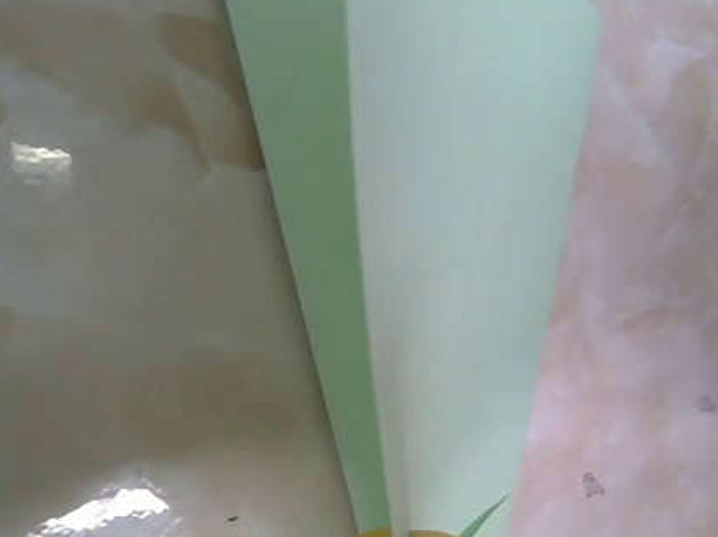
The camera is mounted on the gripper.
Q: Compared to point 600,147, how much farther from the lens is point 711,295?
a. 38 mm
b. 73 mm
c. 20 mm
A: a
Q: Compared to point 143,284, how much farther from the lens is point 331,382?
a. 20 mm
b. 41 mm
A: a
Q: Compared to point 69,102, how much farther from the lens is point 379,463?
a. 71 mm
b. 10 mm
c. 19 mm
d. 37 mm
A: d
